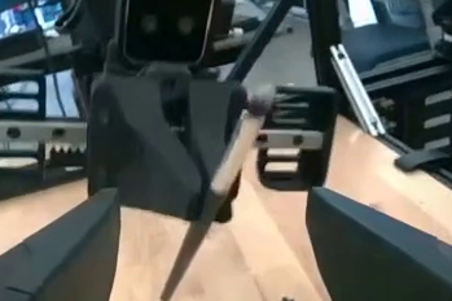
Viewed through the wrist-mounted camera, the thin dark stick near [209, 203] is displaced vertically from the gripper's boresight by 1.7 centimetres down.
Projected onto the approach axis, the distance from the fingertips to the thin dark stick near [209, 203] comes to 3.0 centimetres.
